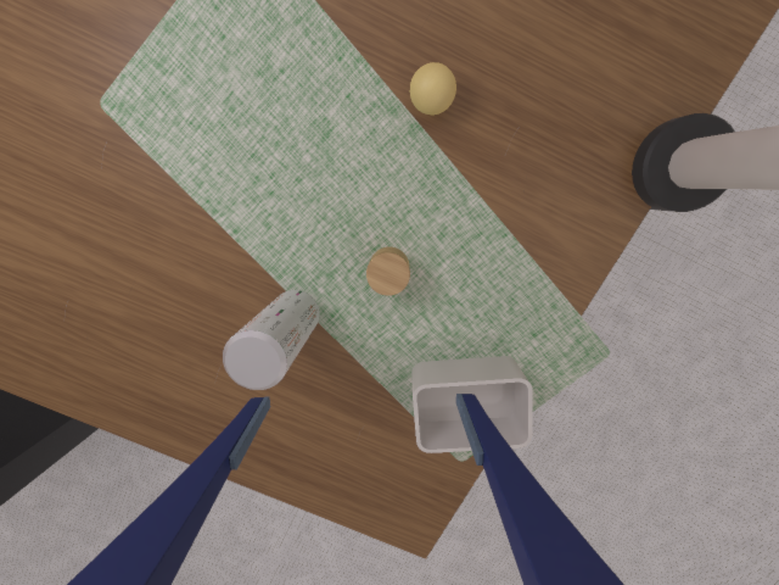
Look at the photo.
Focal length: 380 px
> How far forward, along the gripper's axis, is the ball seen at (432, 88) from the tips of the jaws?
approximately 9.0 in
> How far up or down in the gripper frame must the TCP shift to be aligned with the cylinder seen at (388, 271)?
0.2 in up
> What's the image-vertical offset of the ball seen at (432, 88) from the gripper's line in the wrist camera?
6.7 in up
